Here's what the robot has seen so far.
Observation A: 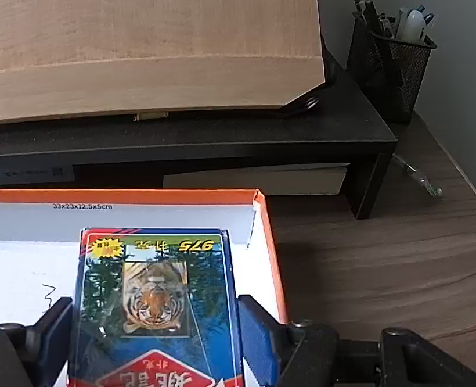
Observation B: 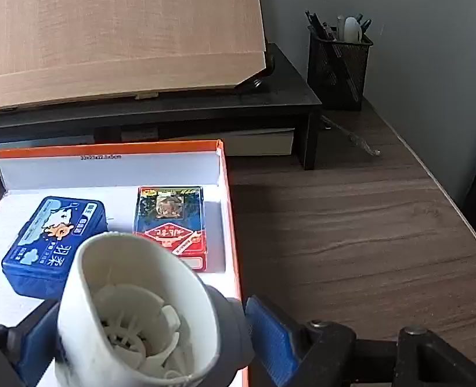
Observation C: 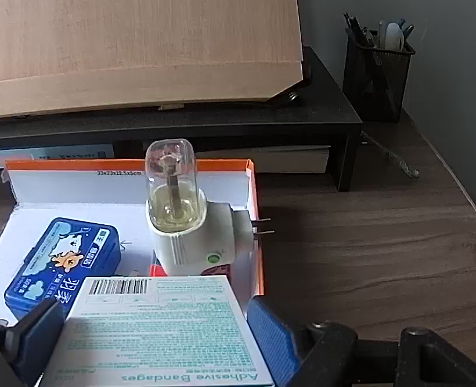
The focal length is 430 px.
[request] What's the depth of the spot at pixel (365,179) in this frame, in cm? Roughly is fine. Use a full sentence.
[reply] The camera sees the spot at pixel (365,179) at a depth of 44 centimetres.
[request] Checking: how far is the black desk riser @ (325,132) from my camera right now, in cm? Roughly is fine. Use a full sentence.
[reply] The black desk riser @ (325,132) is at a depth of 38 centimetres.
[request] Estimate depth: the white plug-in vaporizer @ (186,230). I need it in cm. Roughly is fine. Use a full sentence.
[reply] Measured from the camera, the white plug-in vaporizer @ (186,230) is 26 centimetres away.
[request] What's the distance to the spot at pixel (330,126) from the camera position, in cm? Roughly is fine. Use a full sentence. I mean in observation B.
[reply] Relative to the camera, the spot at pixel (330,126) sits at a depth of 54 centimetres.
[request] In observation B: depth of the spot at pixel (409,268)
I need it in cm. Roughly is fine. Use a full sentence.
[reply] From the lens, the spot at pixel (409,268) is about 35 centimetres away.
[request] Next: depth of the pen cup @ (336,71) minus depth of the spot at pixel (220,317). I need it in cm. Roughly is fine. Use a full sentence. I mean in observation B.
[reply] The additional distance from the camera to the pen cup @ (336,71), beyond the spot at pixel (220,317), is 44 centimetres.
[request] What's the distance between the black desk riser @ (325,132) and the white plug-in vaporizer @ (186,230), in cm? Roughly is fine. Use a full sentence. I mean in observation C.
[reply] The actual distance between the black desk riser @ (325,132) and the white plug-in vaporizer @ (186,230) is close to 18 centimetres.
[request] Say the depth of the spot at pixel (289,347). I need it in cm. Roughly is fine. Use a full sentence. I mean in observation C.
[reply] The spot at pixel (289,347) has a depth from the camera of 10 centimetres.
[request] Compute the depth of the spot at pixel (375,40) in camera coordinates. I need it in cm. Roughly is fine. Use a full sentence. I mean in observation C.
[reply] The camera is separated from the spot at pixel (375,40) by 48 centimetres.
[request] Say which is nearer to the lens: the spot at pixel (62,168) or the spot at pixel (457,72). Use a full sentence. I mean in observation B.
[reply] Between the spot at pixel (457,72) and the spot at pixel (62,168), the nearer to the camera turns out to be the spot at pixel (62,168).
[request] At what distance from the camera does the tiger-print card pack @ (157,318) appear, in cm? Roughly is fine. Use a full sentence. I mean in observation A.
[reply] Seen from the camera, the tiger-print card pack @ (157,318) lies at a depth of 13 centimetres.
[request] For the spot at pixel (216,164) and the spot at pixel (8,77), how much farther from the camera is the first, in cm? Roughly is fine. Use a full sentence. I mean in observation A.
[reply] Depth-wise, the spot at pixel (216,164) exceeds the spot at pixel (8,77) by 6 centimetres.
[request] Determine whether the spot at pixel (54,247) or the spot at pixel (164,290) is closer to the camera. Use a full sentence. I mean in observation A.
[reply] In the depth comparison of the spot at pixel (54,247) and the spot at pixel (164,290), the closer one is the spot at pixel (164,290).
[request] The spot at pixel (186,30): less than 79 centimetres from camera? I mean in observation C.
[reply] yes
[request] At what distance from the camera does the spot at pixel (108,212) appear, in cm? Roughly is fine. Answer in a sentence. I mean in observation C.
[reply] The distance from the camera to the spot at pixel (108,212) comes out to 38 centimetres.
